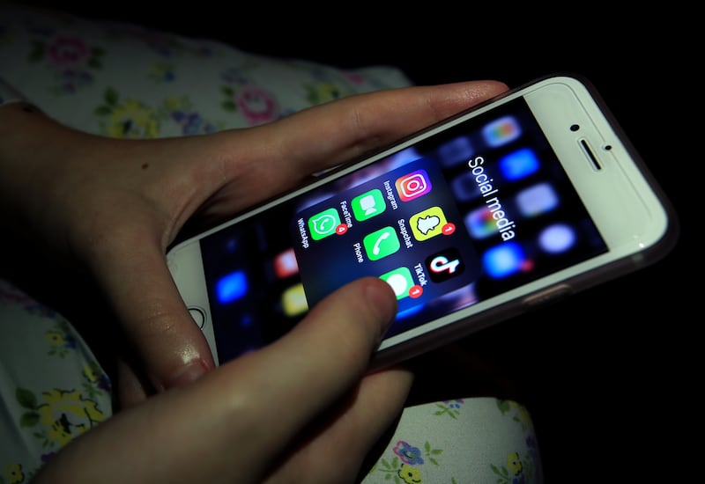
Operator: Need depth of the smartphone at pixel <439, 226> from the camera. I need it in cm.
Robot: 18.9 centimeters.
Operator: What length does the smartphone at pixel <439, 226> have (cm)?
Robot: 13.2 centimeters.
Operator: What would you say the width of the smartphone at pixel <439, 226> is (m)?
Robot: 0.056 meters.
